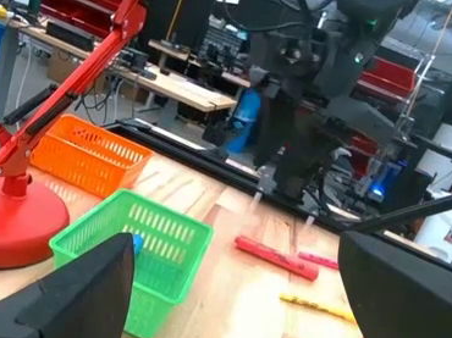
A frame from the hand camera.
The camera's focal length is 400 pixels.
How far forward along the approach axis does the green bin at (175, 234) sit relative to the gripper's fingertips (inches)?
roughly 11.7 inches
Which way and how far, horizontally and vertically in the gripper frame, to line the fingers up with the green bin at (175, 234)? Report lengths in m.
0.044 meters to the left / 0.147 meters down
